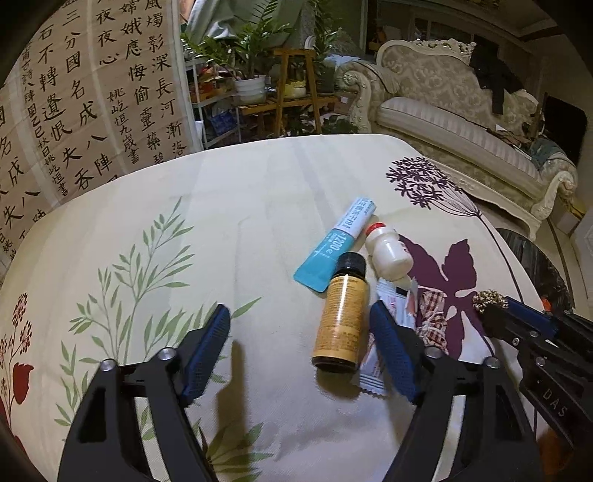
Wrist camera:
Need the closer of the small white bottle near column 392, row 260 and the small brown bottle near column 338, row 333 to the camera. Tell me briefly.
It looks like the small brown bottle is nearer.
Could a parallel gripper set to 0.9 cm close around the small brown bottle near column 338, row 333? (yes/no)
No.
